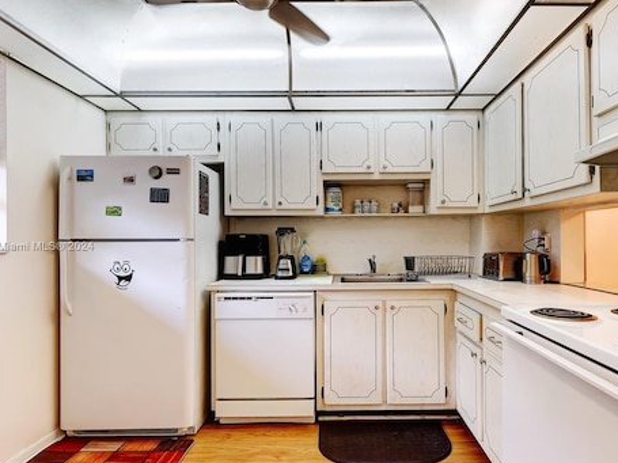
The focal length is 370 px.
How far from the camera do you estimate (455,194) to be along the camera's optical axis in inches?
106

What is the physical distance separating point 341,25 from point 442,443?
2.55m

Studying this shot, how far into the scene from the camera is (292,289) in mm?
2486

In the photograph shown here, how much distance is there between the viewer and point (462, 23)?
2.03 metres

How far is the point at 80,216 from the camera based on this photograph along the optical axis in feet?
7.96

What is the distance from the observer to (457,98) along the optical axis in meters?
2.50

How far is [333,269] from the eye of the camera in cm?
310

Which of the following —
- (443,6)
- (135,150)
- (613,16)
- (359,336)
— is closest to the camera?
(613,16)

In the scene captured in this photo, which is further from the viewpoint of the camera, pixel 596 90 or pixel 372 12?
pixel 372 12

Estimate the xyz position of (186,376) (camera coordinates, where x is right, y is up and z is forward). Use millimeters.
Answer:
(-731, -895, 2341)

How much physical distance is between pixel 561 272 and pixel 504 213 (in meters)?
0.70

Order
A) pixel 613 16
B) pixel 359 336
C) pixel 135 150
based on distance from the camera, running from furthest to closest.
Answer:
pixel 135 150
pixel 359 336
pixel 613 16

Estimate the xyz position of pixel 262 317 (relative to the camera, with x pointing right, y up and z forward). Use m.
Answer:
(-0.29, -0.57, 2.47)

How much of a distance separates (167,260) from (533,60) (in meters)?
2.40

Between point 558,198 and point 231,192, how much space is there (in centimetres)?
216

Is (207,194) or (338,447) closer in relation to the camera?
(338,447)

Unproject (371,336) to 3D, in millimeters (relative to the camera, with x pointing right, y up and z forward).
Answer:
(428, -703, 2415)

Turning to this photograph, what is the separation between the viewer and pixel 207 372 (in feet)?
8.45

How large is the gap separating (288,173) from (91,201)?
1.26 meters

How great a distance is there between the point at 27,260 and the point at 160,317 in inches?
30.3

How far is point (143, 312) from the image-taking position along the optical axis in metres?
2.37

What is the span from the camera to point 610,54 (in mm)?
1363
